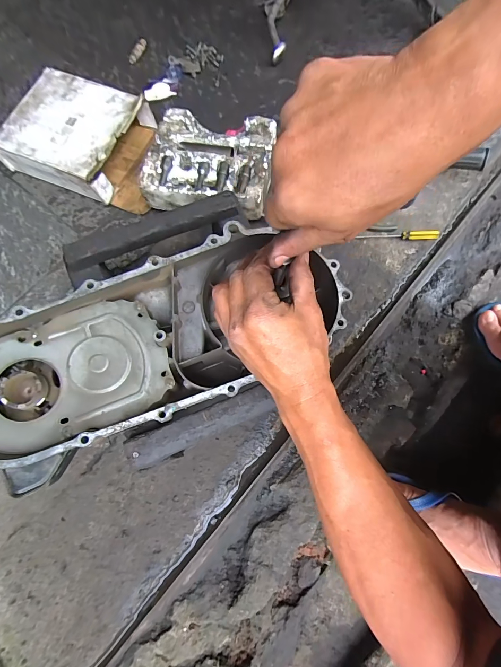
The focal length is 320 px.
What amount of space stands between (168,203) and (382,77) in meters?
0.480

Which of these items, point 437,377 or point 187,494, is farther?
point 437,377

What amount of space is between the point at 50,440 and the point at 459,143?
380mm

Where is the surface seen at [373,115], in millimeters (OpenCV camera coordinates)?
(65, -110, 171)

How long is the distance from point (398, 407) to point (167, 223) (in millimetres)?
469

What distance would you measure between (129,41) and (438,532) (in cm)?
116.4

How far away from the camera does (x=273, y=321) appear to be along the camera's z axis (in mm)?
238

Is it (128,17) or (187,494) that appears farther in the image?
(128,17)

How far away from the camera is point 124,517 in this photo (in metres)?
0.459

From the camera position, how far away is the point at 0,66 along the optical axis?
2.626ft

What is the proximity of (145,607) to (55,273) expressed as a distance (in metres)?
0.561

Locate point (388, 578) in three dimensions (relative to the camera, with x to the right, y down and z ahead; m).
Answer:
(0.102, 0.181, 0.207)

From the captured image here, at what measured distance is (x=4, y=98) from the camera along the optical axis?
766 millimetres

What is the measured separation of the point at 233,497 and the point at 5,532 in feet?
1.102

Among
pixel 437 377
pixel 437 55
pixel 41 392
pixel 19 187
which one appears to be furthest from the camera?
pixel 19 187

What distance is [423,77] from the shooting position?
163 mm

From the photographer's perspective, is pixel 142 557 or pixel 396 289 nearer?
pixel 142 557

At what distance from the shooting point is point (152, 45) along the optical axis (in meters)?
0.793

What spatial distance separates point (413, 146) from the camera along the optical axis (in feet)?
0.553

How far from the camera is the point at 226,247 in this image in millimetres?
364

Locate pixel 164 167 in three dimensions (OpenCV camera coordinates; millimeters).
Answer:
(-147, -286, 606)

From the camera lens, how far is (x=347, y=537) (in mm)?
228

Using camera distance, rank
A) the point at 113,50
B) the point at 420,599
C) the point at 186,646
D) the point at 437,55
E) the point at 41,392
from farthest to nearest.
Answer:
the point at 113,50
the point at 186,646
the point at 41,392
the point at 420,599
the point at 437,55
